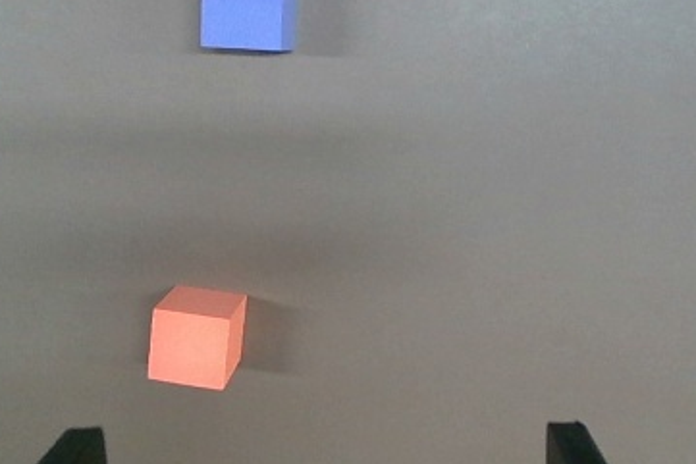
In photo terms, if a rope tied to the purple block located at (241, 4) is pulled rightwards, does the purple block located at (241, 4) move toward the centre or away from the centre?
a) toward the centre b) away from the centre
a
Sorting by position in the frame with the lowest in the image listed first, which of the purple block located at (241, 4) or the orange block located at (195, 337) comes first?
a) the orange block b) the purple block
a
